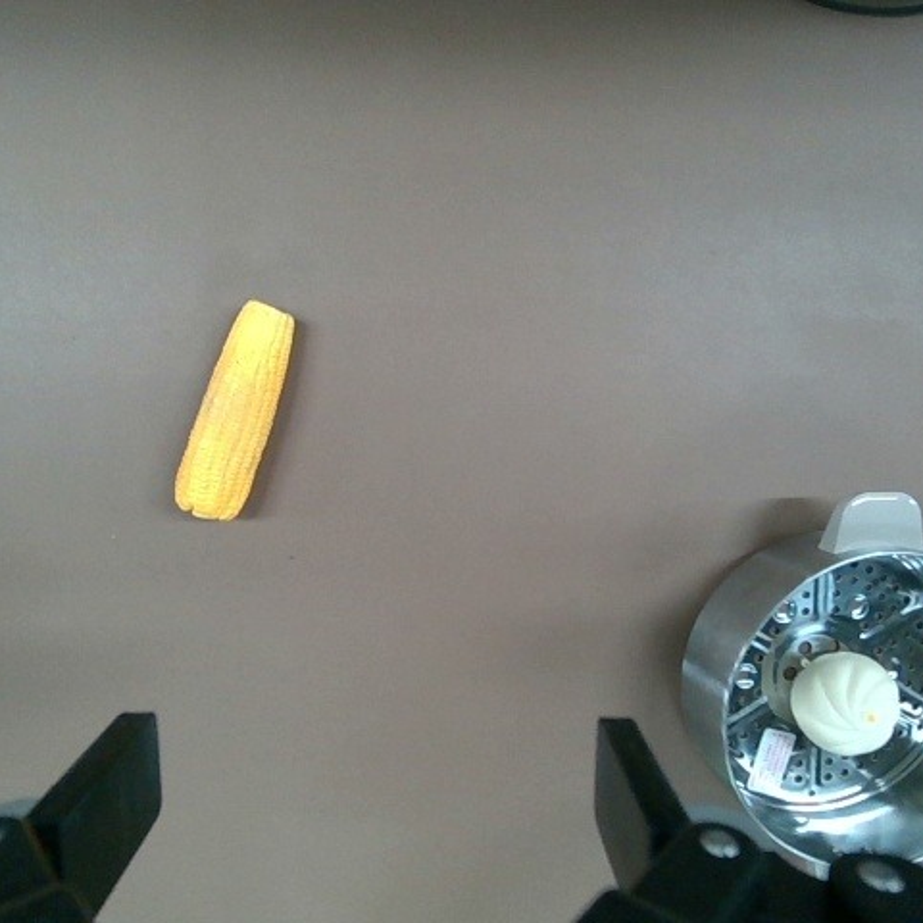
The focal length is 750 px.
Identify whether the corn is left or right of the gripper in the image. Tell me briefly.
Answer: Left.
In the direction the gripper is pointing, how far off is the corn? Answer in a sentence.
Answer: The corn is 35.0 cm ahead.
